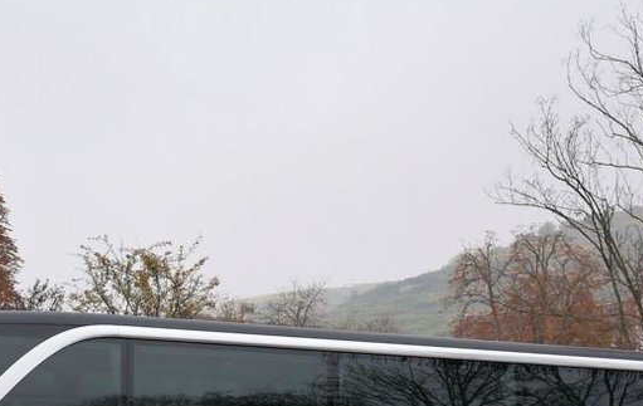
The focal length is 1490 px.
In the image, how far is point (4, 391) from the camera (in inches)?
538

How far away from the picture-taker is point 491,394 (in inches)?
618

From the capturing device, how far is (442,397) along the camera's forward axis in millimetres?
15427

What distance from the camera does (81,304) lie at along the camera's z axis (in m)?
45.2

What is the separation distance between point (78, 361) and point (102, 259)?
104 ft

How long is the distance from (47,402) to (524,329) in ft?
145

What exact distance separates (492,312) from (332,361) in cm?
3859

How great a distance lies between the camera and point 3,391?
13671mm

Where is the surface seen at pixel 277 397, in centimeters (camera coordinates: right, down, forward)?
(-43, 193, 1468)

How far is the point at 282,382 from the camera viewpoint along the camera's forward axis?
14749mm

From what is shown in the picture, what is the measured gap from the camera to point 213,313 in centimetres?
5024

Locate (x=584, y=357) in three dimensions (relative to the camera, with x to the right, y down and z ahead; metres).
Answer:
(2.83, 1.68, 16.28)

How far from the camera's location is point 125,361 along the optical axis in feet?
46.4

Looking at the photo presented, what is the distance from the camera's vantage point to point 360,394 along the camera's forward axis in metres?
15.1

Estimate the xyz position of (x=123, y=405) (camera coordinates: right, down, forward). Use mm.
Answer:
(-1880, 1930, 14044)

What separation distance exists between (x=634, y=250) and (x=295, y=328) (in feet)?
77.8
